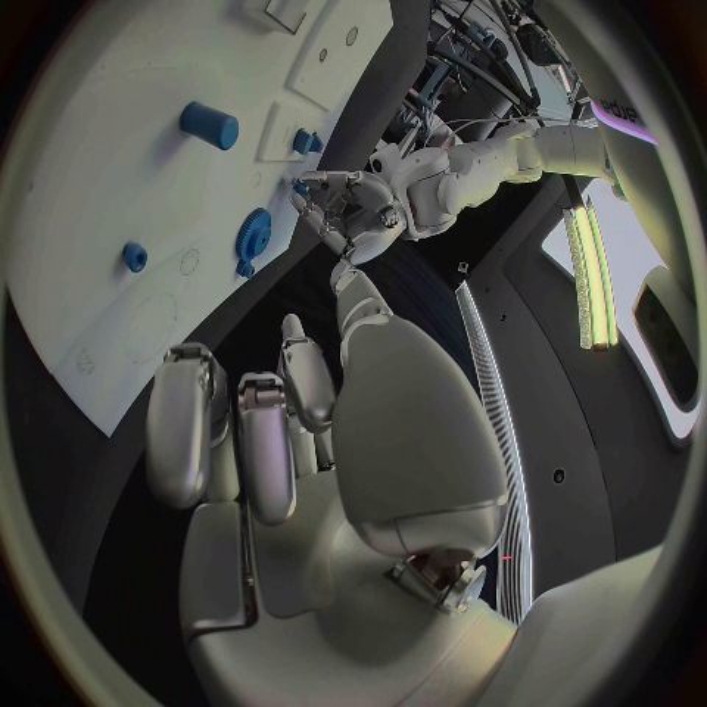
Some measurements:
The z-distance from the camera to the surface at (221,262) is 0.20 m.
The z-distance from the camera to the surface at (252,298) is 0.38 m.
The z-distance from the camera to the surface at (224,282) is 0.23 m.
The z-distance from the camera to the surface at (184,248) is 0.13 m.
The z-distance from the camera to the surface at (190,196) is 0.11 m.
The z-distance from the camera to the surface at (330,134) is 0.25 m.
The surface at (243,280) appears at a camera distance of 0.28 m.
